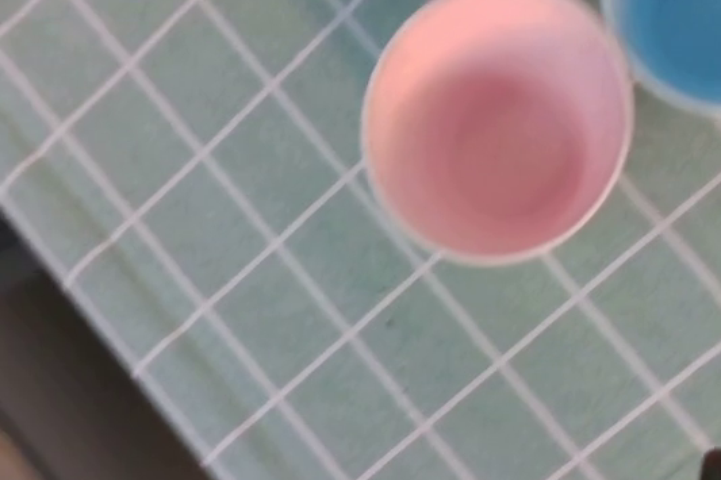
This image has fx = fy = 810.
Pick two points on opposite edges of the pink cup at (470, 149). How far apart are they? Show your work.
Physical span ≈ 8.1 cm
Opposite edges: (403, 225), (593, 13)
Apparent span = √((593 − 403)² + (225 − 13)²) = 285 px
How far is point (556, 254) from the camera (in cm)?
32.4
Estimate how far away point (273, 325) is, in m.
0.346
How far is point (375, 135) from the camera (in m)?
0.251
